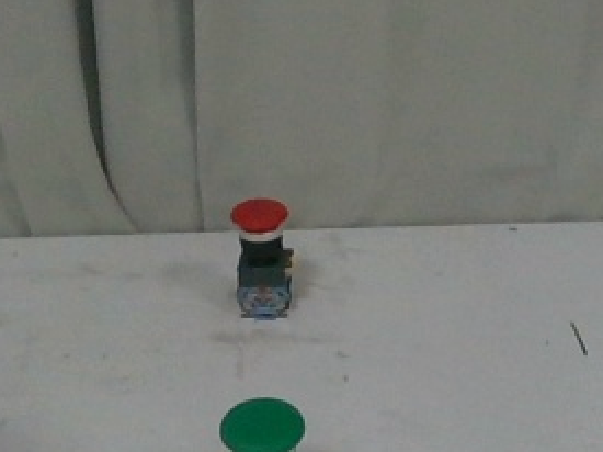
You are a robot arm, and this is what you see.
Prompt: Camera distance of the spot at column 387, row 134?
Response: 65.4 cm.

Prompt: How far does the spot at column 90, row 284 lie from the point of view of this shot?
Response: 64.4 cm.

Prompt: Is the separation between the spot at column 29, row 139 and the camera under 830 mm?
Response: Yep.

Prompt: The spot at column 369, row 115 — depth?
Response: 64.5 cm.

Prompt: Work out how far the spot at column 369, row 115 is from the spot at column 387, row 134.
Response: 2.1 cm.

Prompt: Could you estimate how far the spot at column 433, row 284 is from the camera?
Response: 62.7 cm.

